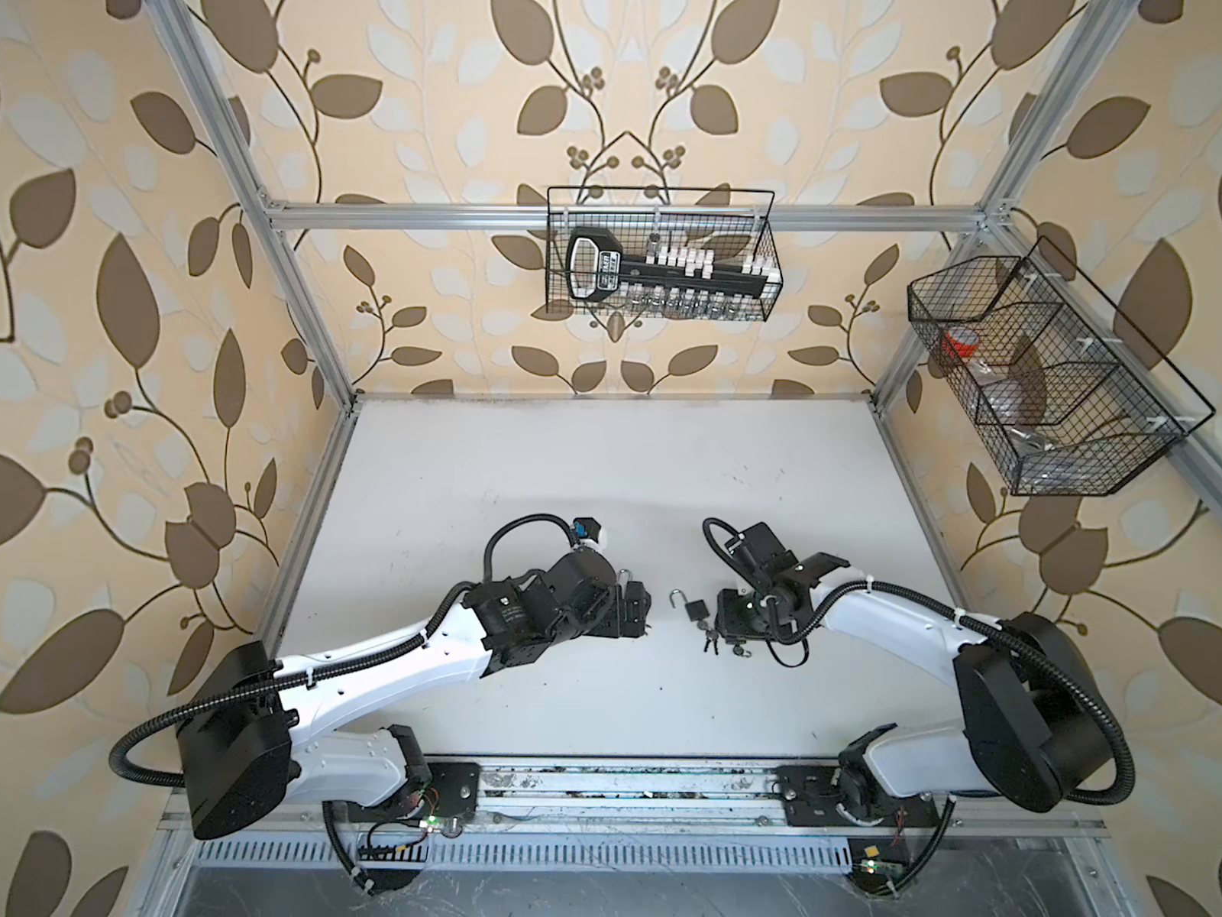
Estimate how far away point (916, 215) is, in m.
0.94
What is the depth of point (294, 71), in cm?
79.9
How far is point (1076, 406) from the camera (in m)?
0.74
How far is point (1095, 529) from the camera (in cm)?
73.9
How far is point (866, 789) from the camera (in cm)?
65.2
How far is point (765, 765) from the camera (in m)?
0.78
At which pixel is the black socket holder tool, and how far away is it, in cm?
(690, 280), 83.6 cm
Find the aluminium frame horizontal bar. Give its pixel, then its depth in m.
(281, 217), 0.929 m
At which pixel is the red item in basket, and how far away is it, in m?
(958, 339), 0.888 m
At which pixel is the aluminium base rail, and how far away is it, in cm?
(531, 817), 73.9 cm
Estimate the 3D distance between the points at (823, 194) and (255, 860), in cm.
125.5
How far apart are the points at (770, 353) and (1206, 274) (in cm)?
62.7
